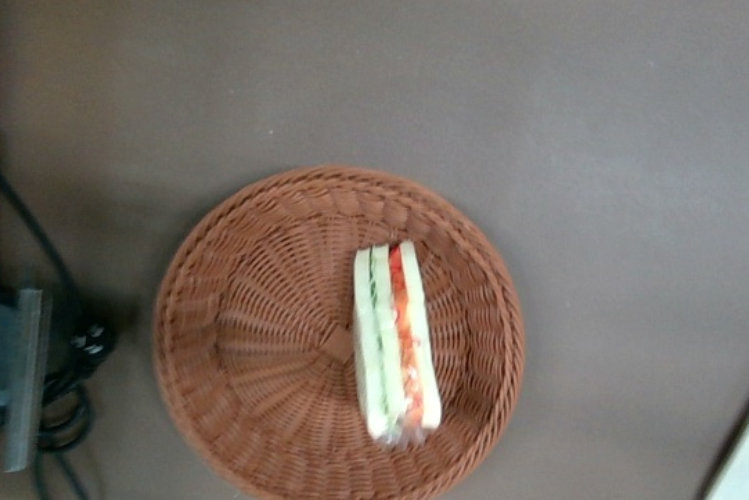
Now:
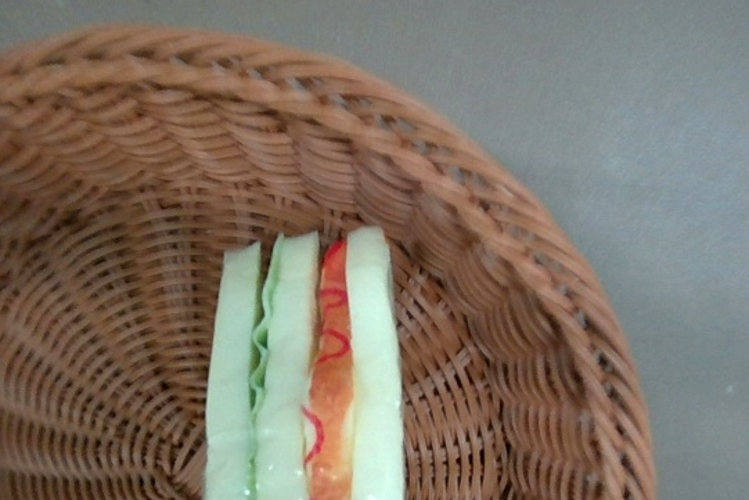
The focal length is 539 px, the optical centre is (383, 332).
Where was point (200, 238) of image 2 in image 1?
[336, 239]
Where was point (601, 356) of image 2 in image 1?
[502, 286]
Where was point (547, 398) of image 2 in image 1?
[484, 305]
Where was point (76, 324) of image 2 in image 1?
[278, 278]
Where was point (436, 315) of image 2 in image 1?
[438, 272]
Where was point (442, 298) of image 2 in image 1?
[440, 264]
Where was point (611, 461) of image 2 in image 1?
[507, 327]
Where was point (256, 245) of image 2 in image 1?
[368, 249]
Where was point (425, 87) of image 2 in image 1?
[433, 173]
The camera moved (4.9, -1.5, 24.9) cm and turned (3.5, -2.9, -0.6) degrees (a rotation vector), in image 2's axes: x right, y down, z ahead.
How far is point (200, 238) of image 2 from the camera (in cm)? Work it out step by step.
Same point in image 1: (336, 239)
Lens distortion: small
With the camera's turn undone = (336, 239) rotated by (-3.5, 2.9, 0.6) degrees = (364, 272)
Disparity in x = 364 - 200 = 164 px
Pixels from centre = 364 - 383 = -19 px
Depth = (focal length · move right - pixels from centre · move ahead) / disparity = (539 · 4.9 - (-19) · 24.9) / 164 = (2641.1 - (-473.1)) / 164 = 3114.2 / 164 = 19.0 cm
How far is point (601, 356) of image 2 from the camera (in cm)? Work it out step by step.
Same point in image 1: (502, 286)
Lens distortion: small
With the camera's turn undone = (502, 286) rotated by (-3.5, 2.9, 0.6) degrees = (531, 320)
Disparity in x = 531 - 601 = -70 px
Pixels from centre = 531 - 383 = 148 px
Depth = (focal length · move right - pixels from centre · move ahead) / disparity = (539 · 4.9 - 148 · 24.9) / (-70) = (2641.1 - 3685.2) / (-70) = -1044.1 / (-70) = 14.9 cm
